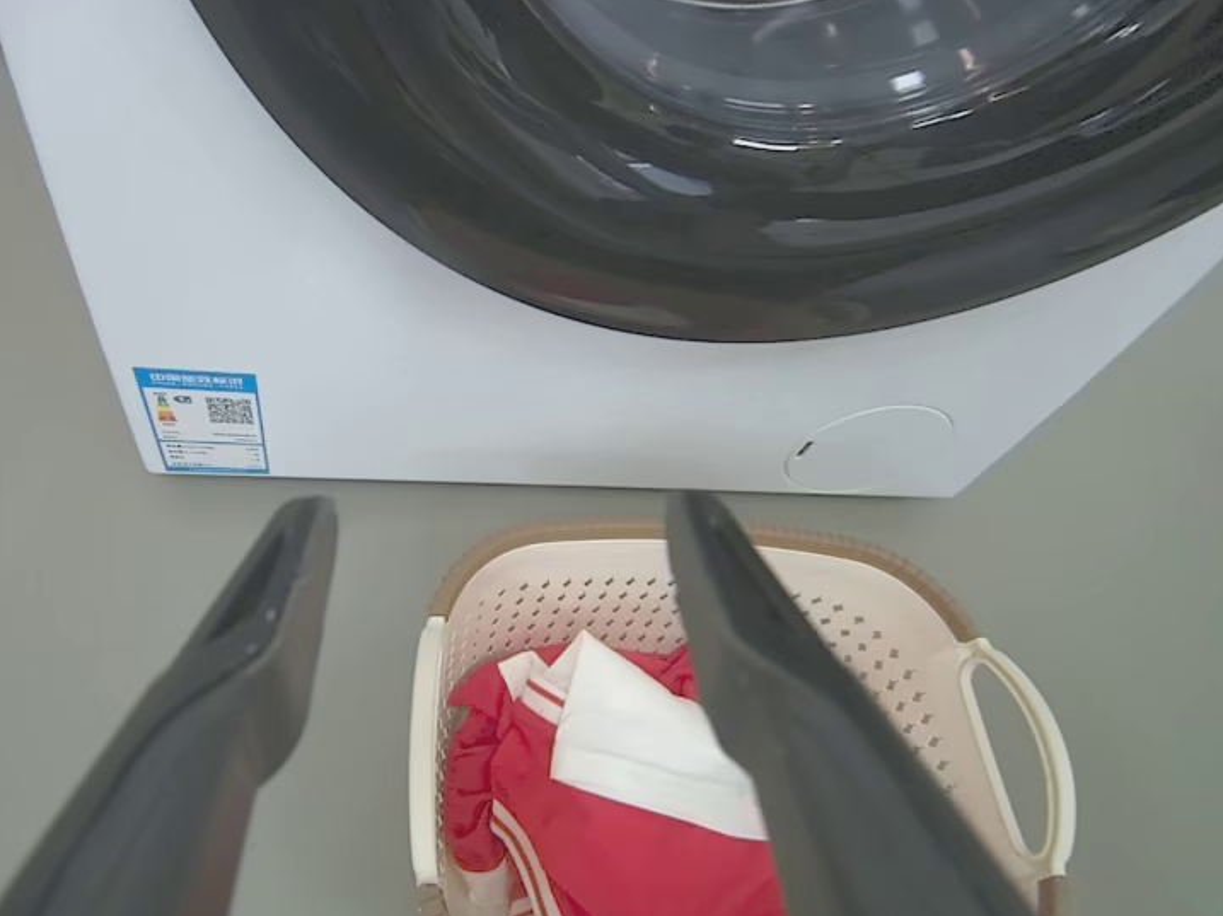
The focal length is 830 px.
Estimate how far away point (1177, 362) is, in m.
0.799
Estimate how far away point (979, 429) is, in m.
0.567
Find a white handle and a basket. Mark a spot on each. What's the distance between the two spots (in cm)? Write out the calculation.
White handle: at (428, 635), depth ~ 38.2 cm
Basket: at (558, 579), depth ~ 46.0 cm
Gap in the image plane ~ 6.5 cm
Depth gap = 46.0 - 38.2 = 7.8 cm
Total distance = sqrt(gap in the image plane**2 + depth gap**2) = sqrt(6.5**2 + 7.8**2) = 10.2 cm
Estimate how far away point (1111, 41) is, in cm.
32.9
